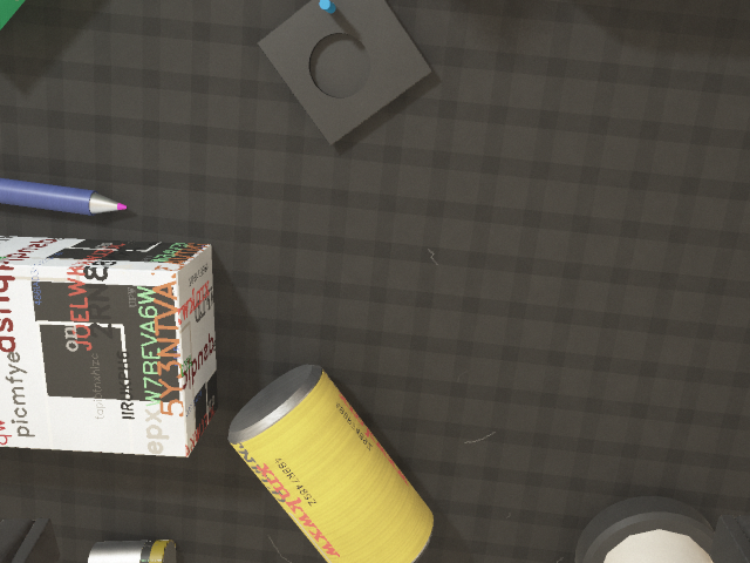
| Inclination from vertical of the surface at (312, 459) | 70° |
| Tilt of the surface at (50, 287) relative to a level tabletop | 0° |
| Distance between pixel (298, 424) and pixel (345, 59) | 0.20 m |
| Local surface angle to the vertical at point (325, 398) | 21° |
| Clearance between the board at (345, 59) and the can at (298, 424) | 0.12 m |
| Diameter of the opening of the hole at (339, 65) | 0.03 m |
